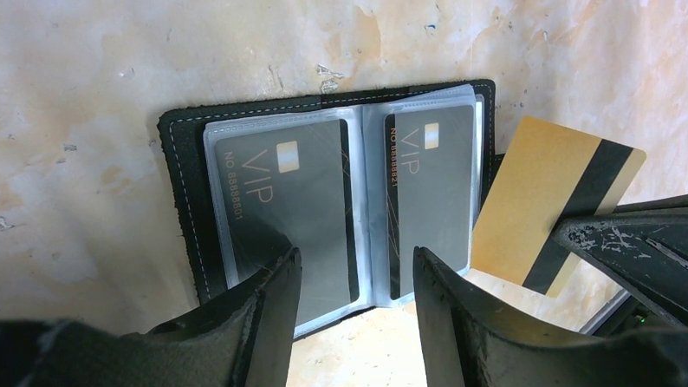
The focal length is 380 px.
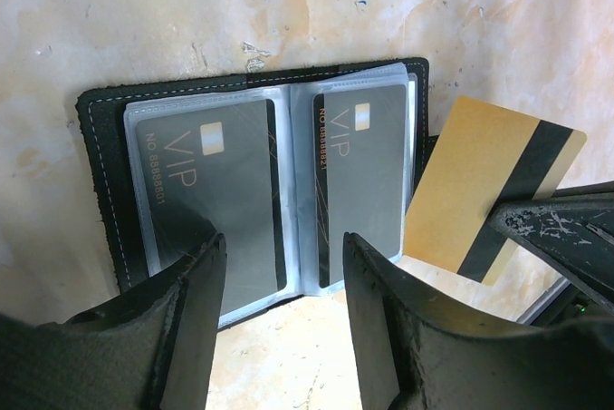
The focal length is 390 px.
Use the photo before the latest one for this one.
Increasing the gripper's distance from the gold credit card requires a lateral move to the left.
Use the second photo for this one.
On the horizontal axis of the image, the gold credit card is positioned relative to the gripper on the right.
